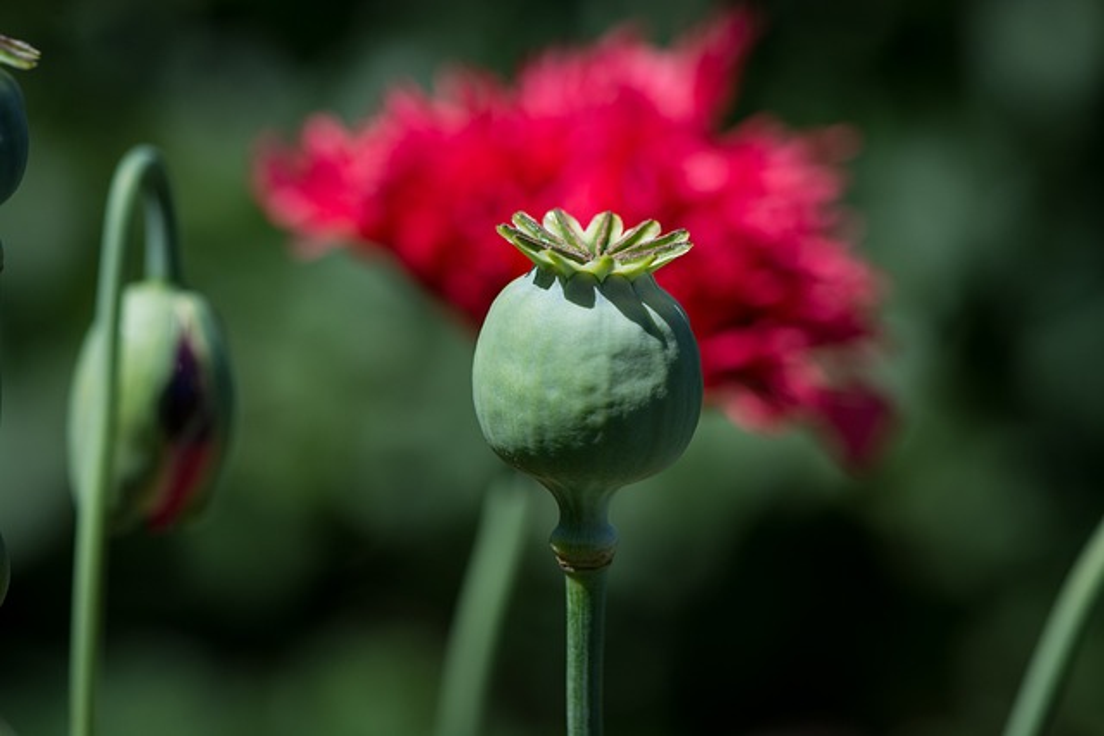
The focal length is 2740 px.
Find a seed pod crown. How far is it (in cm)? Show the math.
Position in the image: (594, 243)
Edges: (499, 233), (687, 250)
Size in pixels = √((687 - 499)² + (250 - 233)²) = 189 px
Physical size ≈ 2.7 cm
Distance from the camera = focal length × physical size / size in pixels = 2740 × 2.7 / 189 = 39.1 cm
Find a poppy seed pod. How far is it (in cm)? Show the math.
Position in the image: (587, 362)
Edges: (583, 562), (601, 214)
Size in pixels = √((601 - 583)² + (562 - 214)²) = 348 px
Physical size ≈ 4.9 cm
Distance from the camera = focal length × physical size / size in pixels = 2740 × 4.9 / 348 = 38.6 cm
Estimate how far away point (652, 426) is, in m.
0.381
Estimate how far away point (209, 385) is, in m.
0.553
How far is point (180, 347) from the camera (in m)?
0.547
